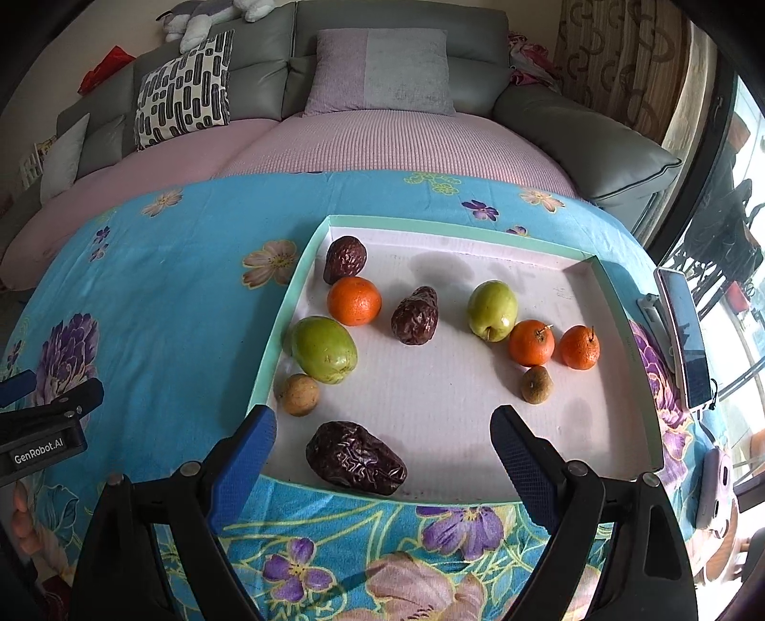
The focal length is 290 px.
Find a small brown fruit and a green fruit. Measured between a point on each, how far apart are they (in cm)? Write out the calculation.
Small brown fruit: pixel (535, 382), depth ≈ 17.7 cm
Green fruit: pixel (322, 346), depth ≈ 17.2 cm
Difference across the image ≈ 14.1 cm
Depth difference = 17.7 − 17.2 = 0.5 cm
Straight-line distance = √(difference across the image² + depth difference²) = √(14.1² + 0.5²) = 14.1 cm
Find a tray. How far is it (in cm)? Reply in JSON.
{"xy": [429, 400], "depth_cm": 18.8}
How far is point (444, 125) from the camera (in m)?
0.53
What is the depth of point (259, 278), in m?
0.25
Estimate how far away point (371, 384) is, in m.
0.19
